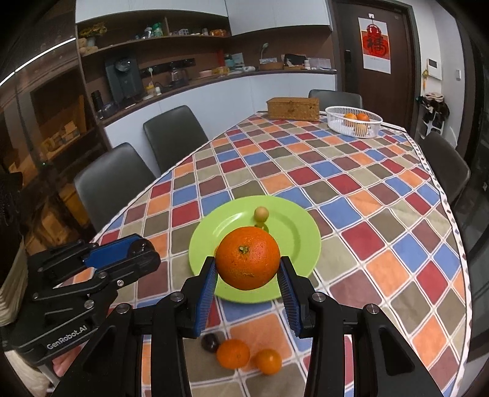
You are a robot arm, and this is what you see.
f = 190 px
Comparing the green plate near (292,228) with the larger orange near (248,254), the object at greater depth is the green plate.
The true width of the larger orange near (248,254) is 37 millimetres.
